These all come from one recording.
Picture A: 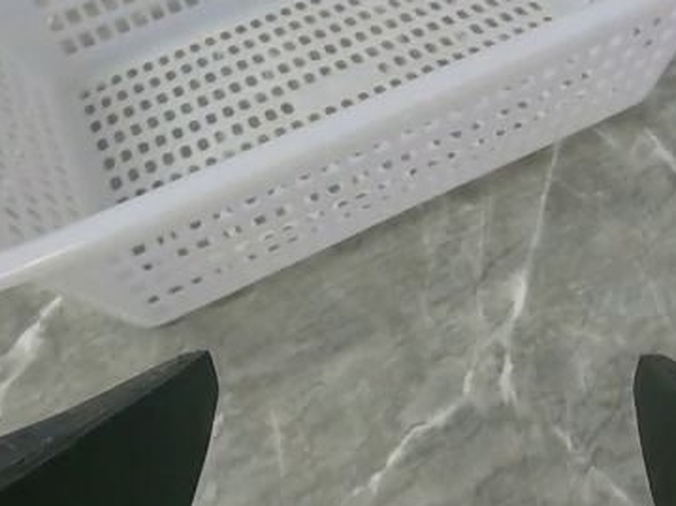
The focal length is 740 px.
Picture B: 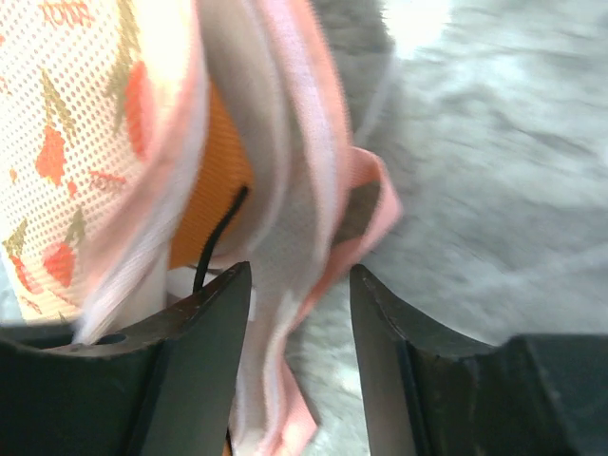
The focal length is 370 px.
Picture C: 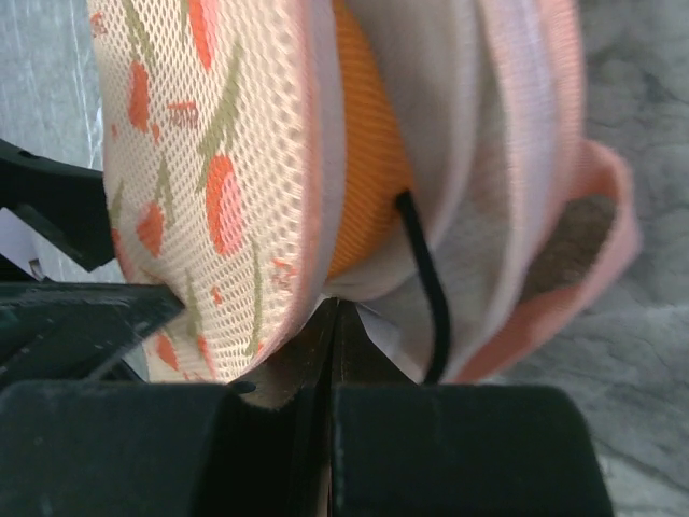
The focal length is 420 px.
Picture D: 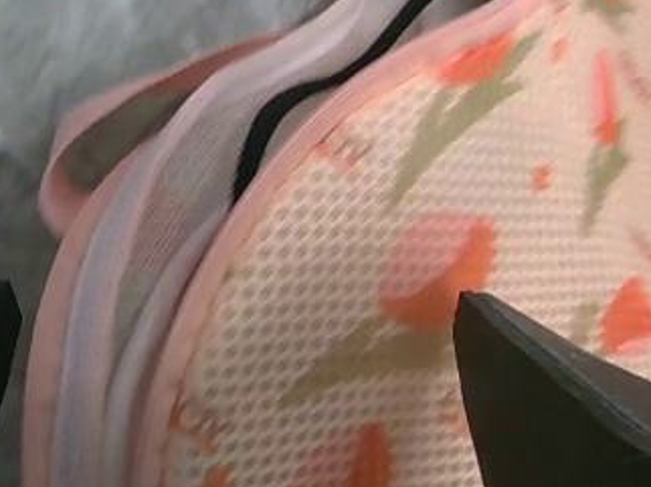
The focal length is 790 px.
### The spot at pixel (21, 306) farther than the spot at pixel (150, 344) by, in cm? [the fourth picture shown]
3.0 cm

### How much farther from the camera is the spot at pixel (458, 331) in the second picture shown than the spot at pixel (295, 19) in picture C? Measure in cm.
6.1 cm

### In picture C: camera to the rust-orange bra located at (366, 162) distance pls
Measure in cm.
10.4 cm

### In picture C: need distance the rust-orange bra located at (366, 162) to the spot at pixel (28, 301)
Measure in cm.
11.7 cm

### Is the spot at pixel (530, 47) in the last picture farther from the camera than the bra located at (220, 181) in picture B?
yep

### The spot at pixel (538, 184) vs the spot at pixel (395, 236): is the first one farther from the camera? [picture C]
nope

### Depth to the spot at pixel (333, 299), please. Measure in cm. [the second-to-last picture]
14.3 cm

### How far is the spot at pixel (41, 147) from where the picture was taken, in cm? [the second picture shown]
13.9 cm

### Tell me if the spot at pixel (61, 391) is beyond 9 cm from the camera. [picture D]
yep

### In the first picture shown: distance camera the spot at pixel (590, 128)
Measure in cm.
36.0 cm

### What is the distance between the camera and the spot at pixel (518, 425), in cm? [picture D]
11.8 cm

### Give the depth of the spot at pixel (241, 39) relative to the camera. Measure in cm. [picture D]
20.2 cm

